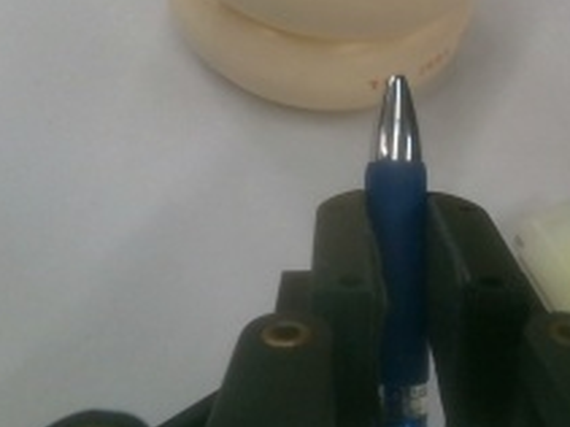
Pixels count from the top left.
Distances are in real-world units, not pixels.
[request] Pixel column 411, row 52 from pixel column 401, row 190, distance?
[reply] 9.6 cm
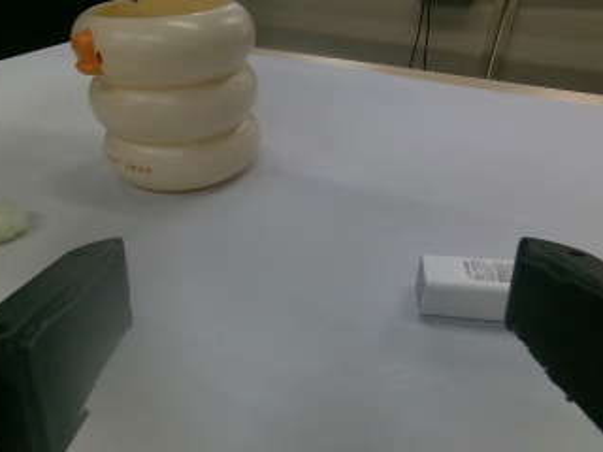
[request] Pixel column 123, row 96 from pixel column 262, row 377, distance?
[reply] 16.0 cm
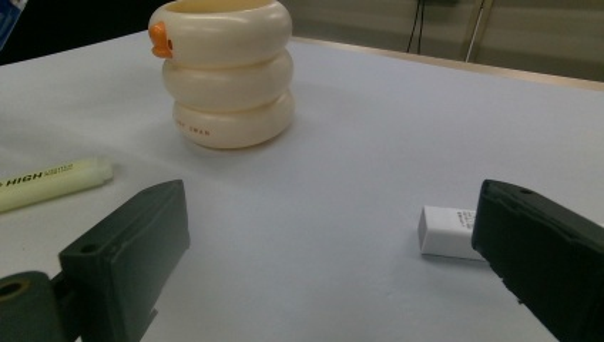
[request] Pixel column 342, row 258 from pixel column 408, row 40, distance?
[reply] 143.3 cm
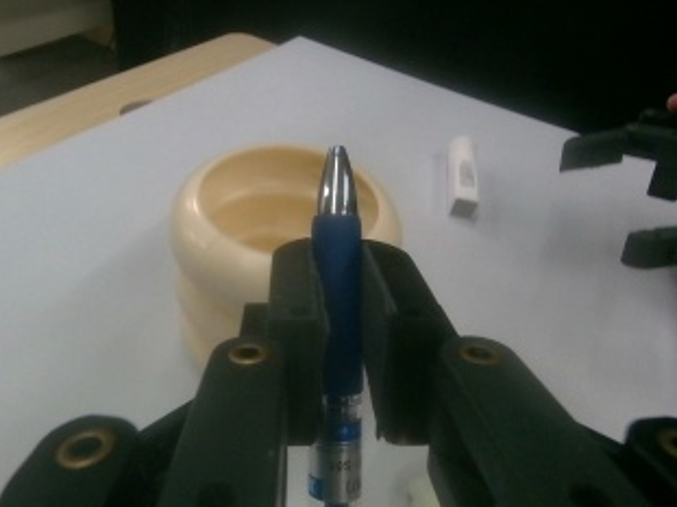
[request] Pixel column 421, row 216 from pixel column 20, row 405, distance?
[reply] 28.7 cm
